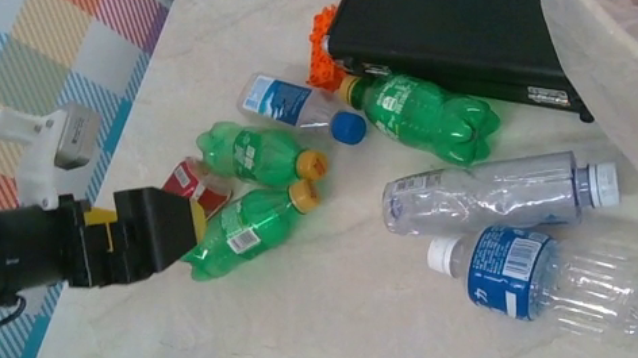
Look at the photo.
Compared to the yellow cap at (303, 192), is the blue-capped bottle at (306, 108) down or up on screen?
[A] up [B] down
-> [A] up
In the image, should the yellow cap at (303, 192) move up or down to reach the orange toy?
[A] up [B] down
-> [A] up
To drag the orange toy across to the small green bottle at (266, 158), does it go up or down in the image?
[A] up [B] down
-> [B] down
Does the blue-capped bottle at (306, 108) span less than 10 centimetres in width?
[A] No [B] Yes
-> [B] Yes
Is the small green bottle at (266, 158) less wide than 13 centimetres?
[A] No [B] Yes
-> [B] Yes
